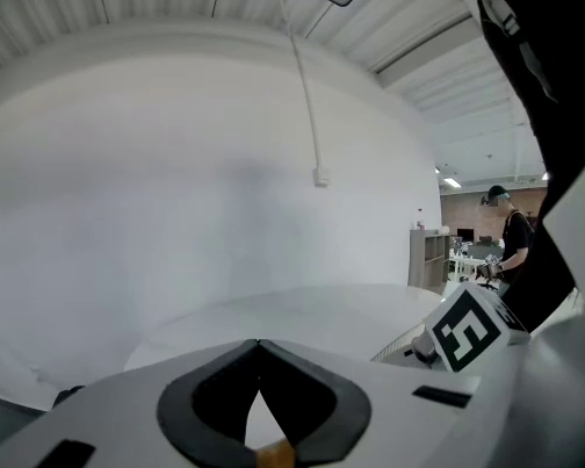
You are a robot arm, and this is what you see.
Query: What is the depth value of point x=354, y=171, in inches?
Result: About 37.8 in from the camera.
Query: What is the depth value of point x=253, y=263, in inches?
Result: About 26.5 in from the camera.
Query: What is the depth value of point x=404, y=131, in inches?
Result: About 51.8 in from the camera.
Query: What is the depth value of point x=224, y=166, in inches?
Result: About 25.0 in from the camera.
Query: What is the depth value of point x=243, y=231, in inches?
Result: About 26.0 in from the camera.
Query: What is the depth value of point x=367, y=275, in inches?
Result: About 38.6 in from the camera.
